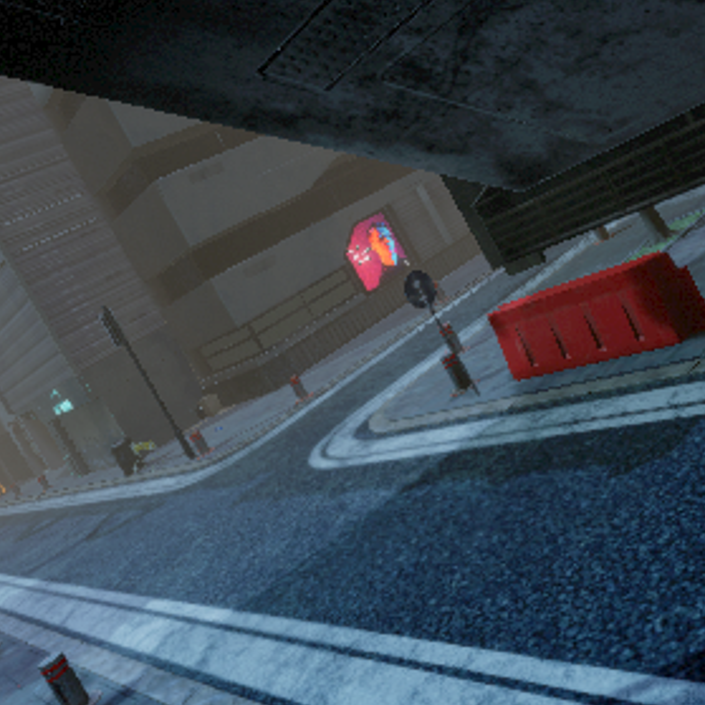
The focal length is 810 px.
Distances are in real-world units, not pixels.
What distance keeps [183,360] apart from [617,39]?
70.8ft

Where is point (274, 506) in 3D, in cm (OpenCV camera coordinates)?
(-104, 203, 1139)

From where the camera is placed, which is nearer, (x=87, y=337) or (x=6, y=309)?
(x=87, y=337)

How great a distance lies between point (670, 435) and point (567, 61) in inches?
125

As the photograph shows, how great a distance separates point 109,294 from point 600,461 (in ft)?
65.7

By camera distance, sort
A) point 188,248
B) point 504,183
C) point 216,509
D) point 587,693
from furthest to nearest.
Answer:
1. point 188,248
2. point 216,509
3. point 504,183
4. point 587,693

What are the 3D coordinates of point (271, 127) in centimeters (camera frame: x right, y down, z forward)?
(-61, -174, 608)

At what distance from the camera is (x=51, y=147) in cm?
2423

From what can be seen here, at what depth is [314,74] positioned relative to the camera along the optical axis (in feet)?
17.4

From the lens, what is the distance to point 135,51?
16.3ft

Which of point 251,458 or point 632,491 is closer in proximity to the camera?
point 632,491

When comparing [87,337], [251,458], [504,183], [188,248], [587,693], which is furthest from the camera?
[87,337]

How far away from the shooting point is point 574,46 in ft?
16.6

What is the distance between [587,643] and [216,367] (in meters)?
21.4

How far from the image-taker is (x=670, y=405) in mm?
7140

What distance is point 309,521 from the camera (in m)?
9.87

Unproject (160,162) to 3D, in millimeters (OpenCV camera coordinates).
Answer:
(-5481, -5545, 23100)

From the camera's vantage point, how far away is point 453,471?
8.71 meters

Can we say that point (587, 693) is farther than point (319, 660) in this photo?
No

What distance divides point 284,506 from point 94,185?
16.3 metres

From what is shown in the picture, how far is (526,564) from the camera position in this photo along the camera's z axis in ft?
19.7

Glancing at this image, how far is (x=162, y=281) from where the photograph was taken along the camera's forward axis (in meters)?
25.2

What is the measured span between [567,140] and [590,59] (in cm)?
129
